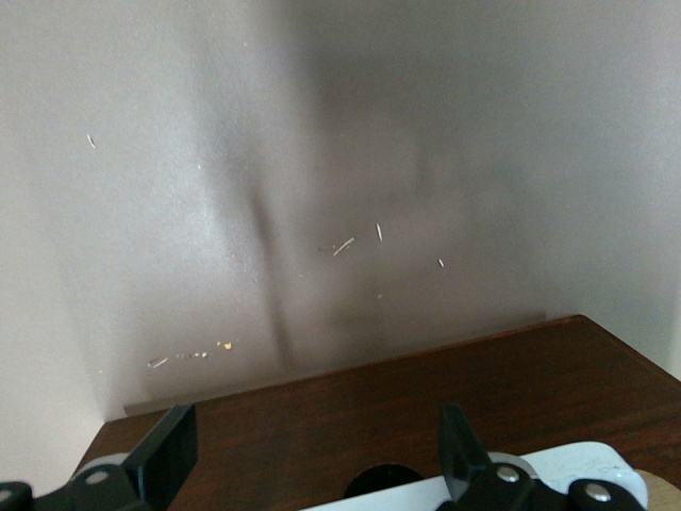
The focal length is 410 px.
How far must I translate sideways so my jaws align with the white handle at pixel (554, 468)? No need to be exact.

Should be 9 centimeters to the right.

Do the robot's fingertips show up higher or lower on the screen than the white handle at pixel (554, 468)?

The robot's fingertips are higher in the photo.

